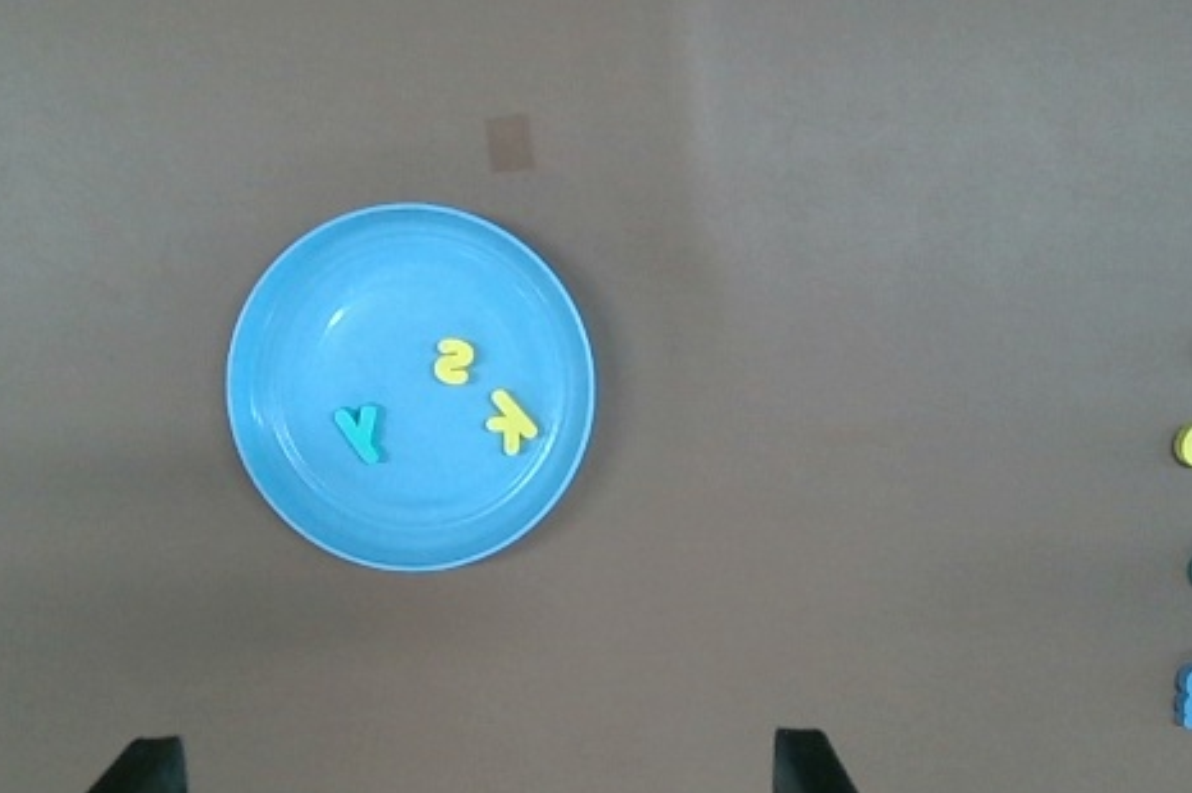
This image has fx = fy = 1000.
Q: will need to grip the blue plate at (361, 410), how wide is it
(in m) Leave out the unit.
A: 0.196
Q: The blue plate at (361, 410) — depth in m? Leave out the unit.
A: 0.548
